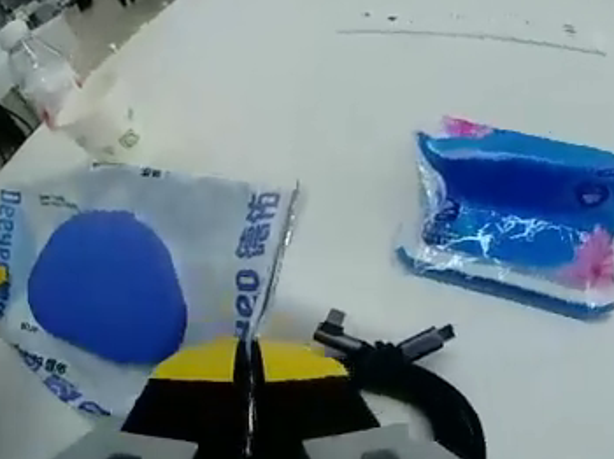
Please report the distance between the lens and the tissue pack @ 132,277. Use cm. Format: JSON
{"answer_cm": 15.7}
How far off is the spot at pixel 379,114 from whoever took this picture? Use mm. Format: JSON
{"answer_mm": 266}
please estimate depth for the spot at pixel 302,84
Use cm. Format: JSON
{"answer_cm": 31.6}
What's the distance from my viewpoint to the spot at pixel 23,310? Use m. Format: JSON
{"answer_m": 0.179}
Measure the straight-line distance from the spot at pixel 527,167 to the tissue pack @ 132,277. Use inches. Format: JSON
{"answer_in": 7.7}
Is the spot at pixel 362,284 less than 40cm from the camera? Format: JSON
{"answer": true}
